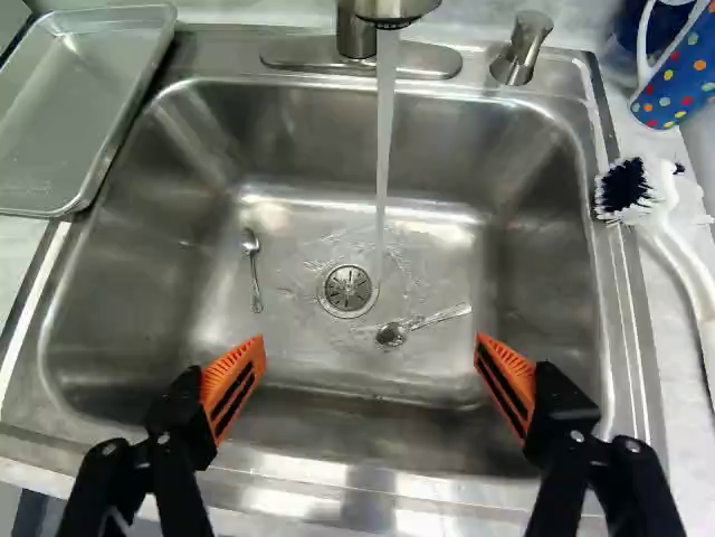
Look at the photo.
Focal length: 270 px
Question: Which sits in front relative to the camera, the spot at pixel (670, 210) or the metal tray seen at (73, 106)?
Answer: The spot at pixel (670, 210).

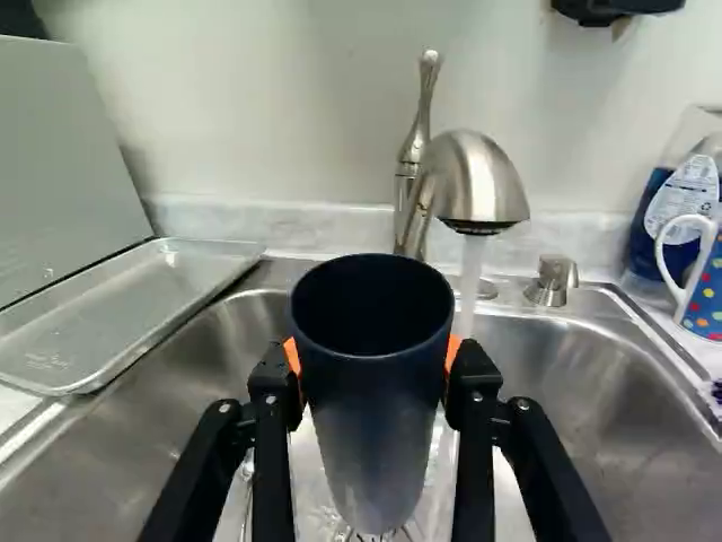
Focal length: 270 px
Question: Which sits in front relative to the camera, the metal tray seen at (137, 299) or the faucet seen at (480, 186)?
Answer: The faucet.

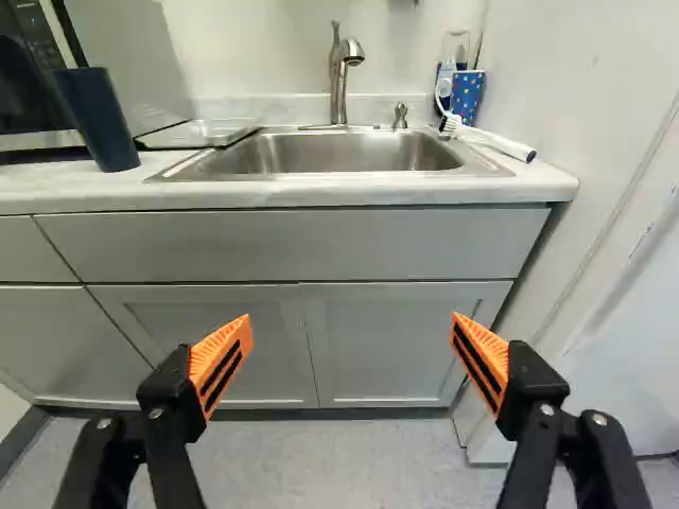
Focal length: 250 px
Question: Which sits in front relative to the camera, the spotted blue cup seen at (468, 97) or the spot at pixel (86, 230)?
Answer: The spot at pixel (86, 230).

